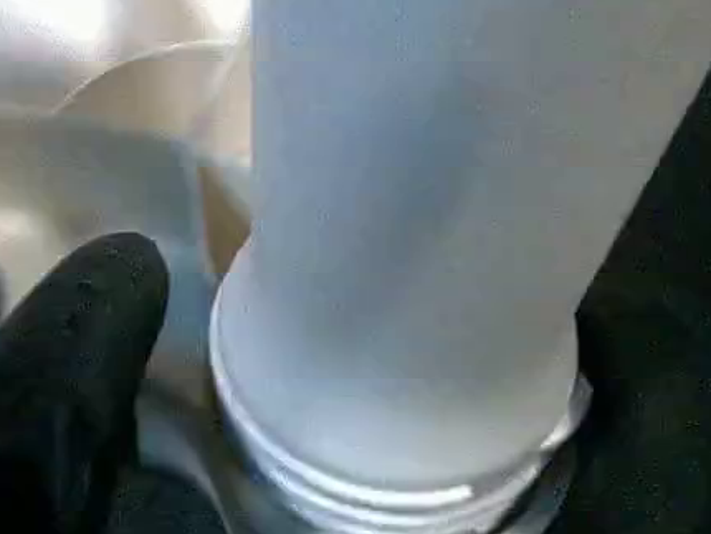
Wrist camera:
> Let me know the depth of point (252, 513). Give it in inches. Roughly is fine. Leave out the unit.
3
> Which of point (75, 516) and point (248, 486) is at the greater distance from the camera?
point (248, 486)
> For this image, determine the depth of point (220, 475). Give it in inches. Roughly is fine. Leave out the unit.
3
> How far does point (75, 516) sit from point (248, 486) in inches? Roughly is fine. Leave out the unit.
1
